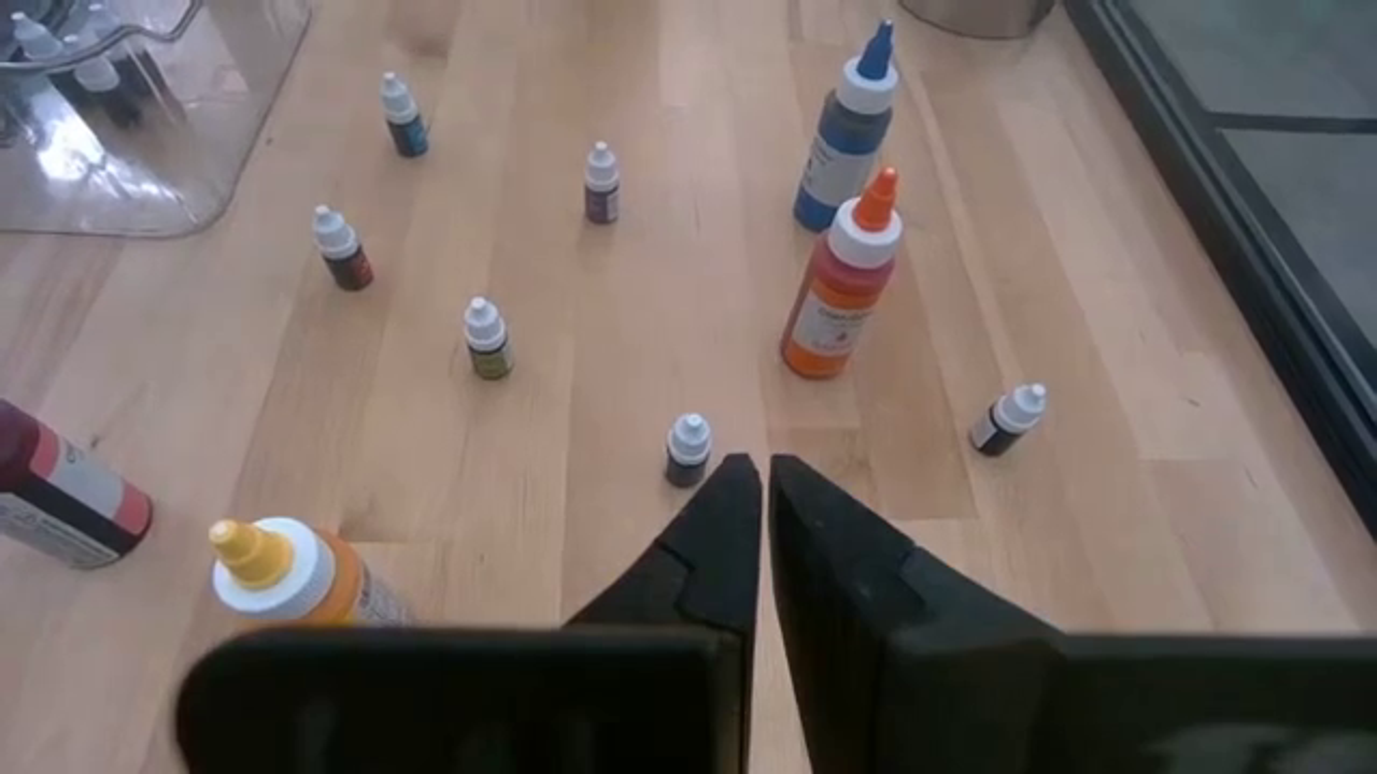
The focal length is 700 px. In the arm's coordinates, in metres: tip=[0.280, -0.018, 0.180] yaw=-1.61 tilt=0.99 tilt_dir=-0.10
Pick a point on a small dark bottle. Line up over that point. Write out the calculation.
Small dark bottle: at (691, 433)
Spot straight below the gripper: (670, 726)
Error right in the picture ≈ 0.004 m
Error up in the picture ≈ 0.101 m
Picture right, in the arm's axes = (cos(yaw), sin(yaw)) = (cos(-1.61), sin(-1.61)) = (-0.039, -0.999)
Picture up, in the arm's axes = (-sin(yaw), cos(yaw)) = (0.999, -0.039)
Move = error right × picture right + error up × picture up = 0.004 × (-0.039, -0.999) + 0.101 × (0.999, -0.039) = (0.101, -0.008) m
Goal = tip + move = (0.280, -0.018) + (0.101, -0.008) = (0.381, -0.026) m
Length of the move = √(0.101² + (-0.008)²) = 0.101 m
Already lined up (within 0.02 m)? 0.101 ≥ 0.02, so no
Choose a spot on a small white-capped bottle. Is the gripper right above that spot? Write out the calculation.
Small white-capped bottle: at (485, 325)
Spot straight below the gripper: (670, 726)
Error right in the picture ≈ -0.087 m
Error up in the picture ≈ 0.152 m
Picture right, in the arm's axes = (cos(yaw), sin(yaw)) = (cos(-1.61), sin(-1.61)) = (-0.039, -0.999)
Picture up, in the arm's axes = (-sin(yaw), cos(yaw)) = (0.999, -0.039)
Move = error right × picture right + error up × picture up = -0.087 × (-0.039, -0.999) + 0.152 × (0.999, -0.039) = (0.155, 0.081) m
Goal = tip + move = (0.280, -0.018) + (0.155, 0.081) = (0.435, 0.063) m
Length of the move = √(0.155² + 0.081²) = 0.175 m
Lined up (within 0.02 m)? 0.175 ≥ 0.02, so no
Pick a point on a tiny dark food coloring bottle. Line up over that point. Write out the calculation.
Tiny dark food coloring bottle: at (1016, 411)
Spot straight below the gripper: (670, 726)
Error right in the picture ≈ 0.150 m
Error up in the picture ≈ 0.123 m
Picture right, in the arm's axes = (cos(yaw), sin(yaw)) = (cos(-1.61), sin(-1.61)) = (-0.039, -0.999)
Picture up, in the arm's axes = (-sin(yaw), cos(yaw)) = (0.999, -0.039)
Move = error right × picture right + error up × picture up = 0.150 × (-0.039, -0.999) + 0.123 × (0.999, -0.039) = (0.117, -0.155) m
Goal = tip + move = (0.280, -0.018) + (0.117, -0.155) = (0.397, -0.173) m
Length of the move = √(0.117² + (-0.155)²) = 0.194 m
Already lined up (within 0.02 m)? 0.194 ≥ 0.02, so no
